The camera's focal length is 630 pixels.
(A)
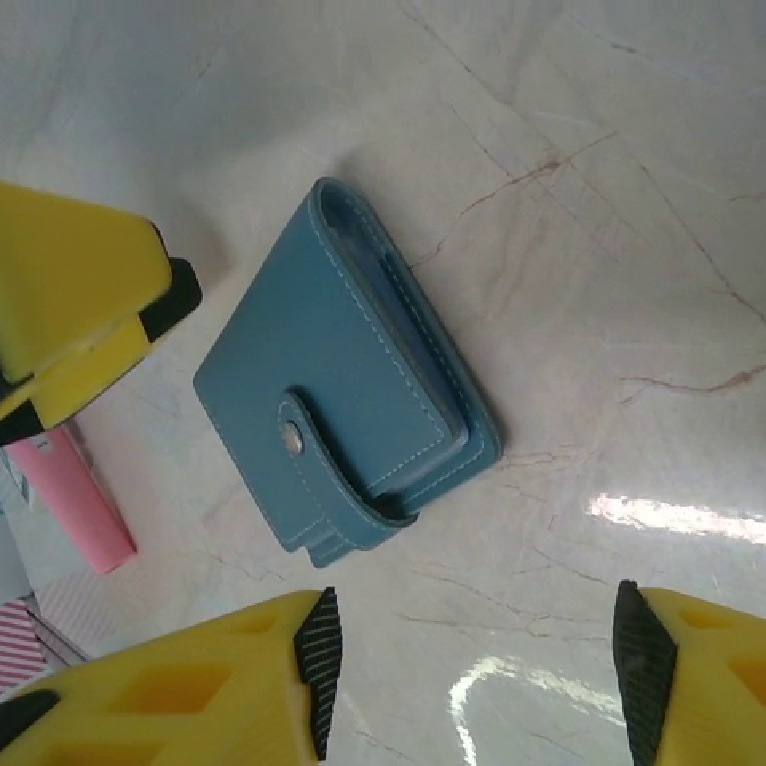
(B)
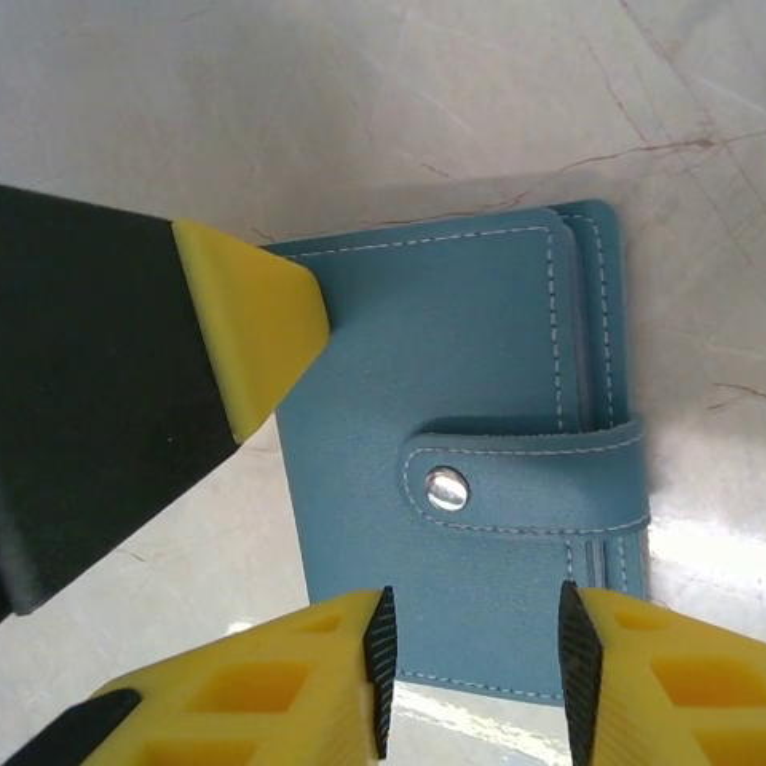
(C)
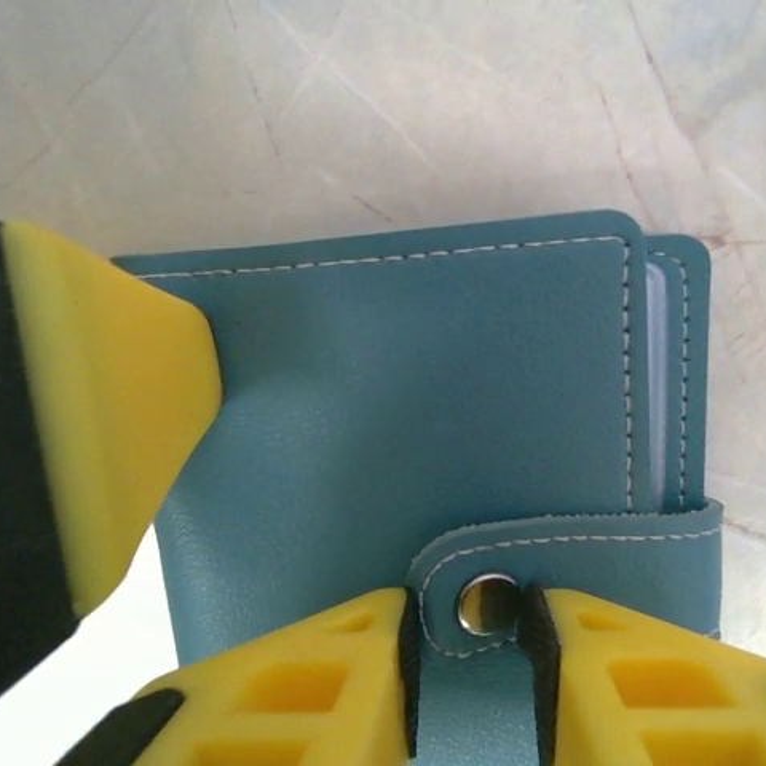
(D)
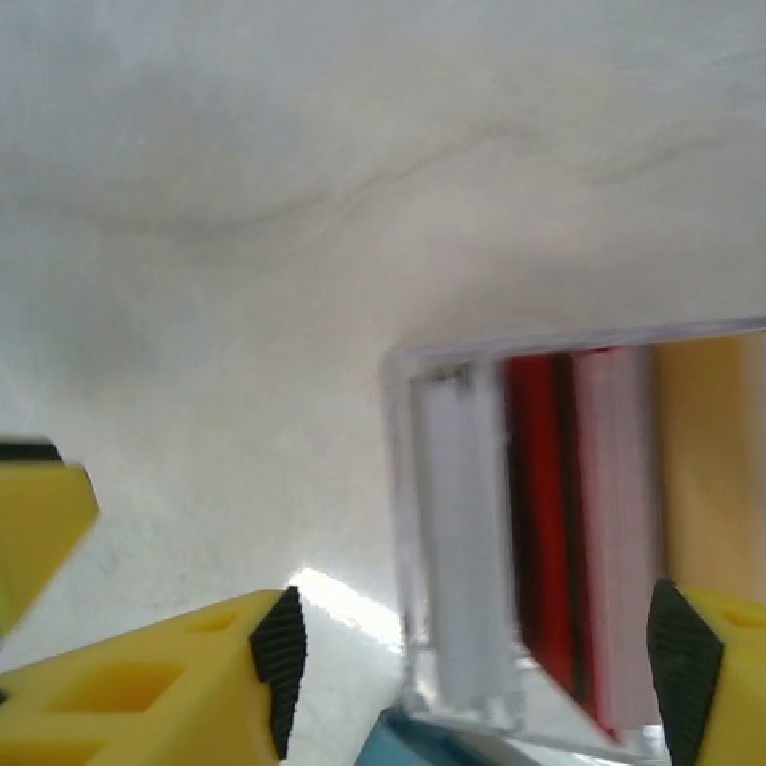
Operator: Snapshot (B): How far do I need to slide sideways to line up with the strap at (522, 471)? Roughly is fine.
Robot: 1 cm to the right
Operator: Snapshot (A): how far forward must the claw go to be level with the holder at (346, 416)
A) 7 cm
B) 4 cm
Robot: A
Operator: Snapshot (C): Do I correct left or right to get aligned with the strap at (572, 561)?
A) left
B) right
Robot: B
